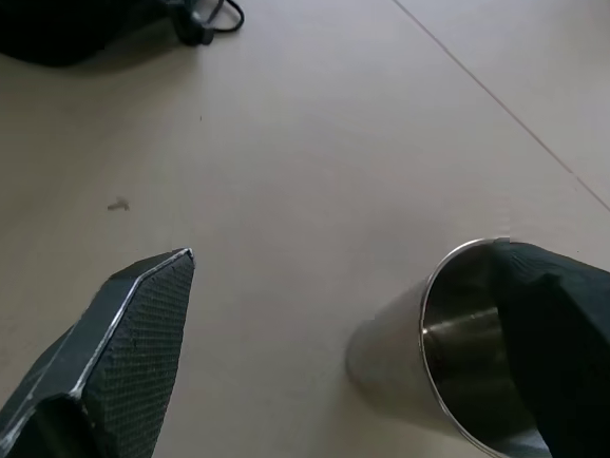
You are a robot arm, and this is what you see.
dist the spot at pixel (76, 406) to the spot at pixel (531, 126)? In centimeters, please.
30.0 cm
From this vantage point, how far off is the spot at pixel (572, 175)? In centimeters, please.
26.7 cm
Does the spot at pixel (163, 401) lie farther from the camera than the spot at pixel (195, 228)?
nope
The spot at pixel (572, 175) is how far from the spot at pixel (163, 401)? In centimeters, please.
28.2 cm
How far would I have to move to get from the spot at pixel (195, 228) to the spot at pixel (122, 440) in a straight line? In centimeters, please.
13.5 cm
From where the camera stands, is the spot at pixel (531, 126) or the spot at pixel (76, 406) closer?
the spot at pixel (76, 406)
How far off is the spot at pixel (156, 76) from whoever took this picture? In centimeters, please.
21.7 cm
